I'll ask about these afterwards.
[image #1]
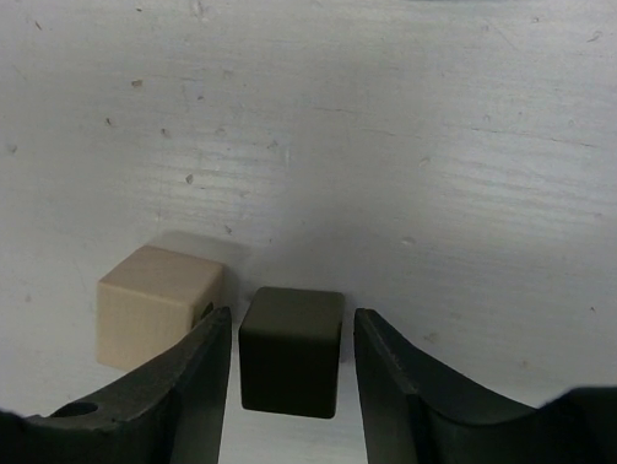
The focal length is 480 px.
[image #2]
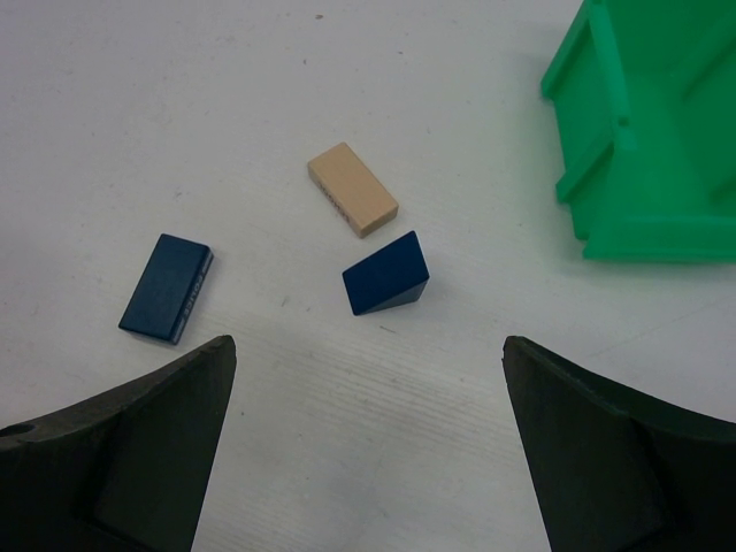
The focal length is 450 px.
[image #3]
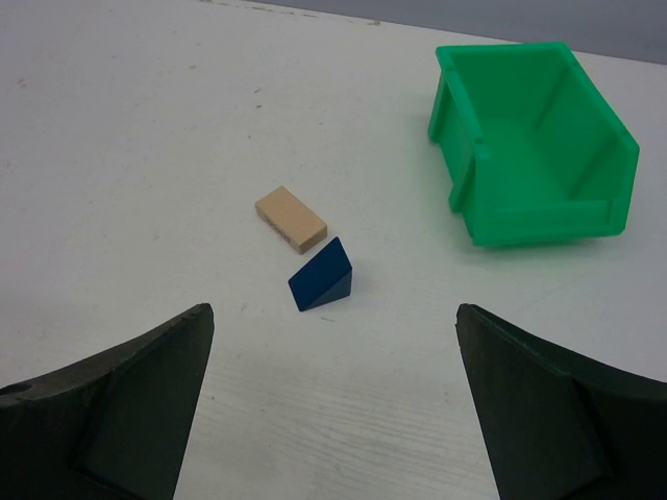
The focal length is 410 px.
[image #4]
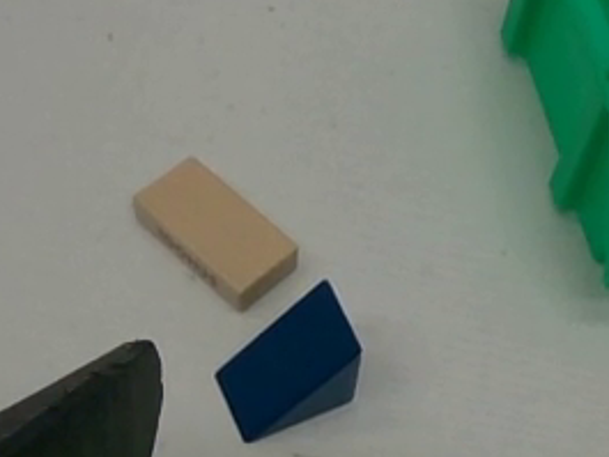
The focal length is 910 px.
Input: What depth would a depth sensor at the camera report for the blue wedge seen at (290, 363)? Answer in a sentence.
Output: I'd say 0.300 metres.
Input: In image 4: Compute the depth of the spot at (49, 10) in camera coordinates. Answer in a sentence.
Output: It's roughly 0.408 metres from the lens.
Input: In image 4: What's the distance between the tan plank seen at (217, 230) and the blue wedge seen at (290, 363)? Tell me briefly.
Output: Looks like 0.064 metres.
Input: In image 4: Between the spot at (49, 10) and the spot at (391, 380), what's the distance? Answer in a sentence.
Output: The distance is about 0.221 metres.
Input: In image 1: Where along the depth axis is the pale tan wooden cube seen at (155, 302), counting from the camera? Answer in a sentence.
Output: The depth is 0.134 metres.
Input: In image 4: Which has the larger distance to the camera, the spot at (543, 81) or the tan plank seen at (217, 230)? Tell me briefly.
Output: The spot at (543, 81).
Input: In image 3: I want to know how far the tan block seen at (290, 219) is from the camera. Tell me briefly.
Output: About 0.328 metres from the camera.
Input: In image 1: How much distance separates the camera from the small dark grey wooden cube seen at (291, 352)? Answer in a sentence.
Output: The small dark grey wooden cube seen at (291, 352) sits about 0.132 metres away.
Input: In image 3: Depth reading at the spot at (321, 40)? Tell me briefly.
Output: Looks like 0.481 metres.
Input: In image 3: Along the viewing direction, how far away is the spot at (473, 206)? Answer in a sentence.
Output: That's 0.318 metres.
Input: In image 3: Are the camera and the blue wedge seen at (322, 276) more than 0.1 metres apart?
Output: Yes.
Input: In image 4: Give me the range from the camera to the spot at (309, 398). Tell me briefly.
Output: Looks like 0.297 metres.
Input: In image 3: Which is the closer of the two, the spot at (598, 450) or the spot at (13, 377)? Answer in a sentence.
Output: That's the spot at (598, 450).
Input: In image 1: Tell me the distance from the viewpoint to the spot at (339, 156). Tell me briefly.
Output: Maybe 0.142 metres.
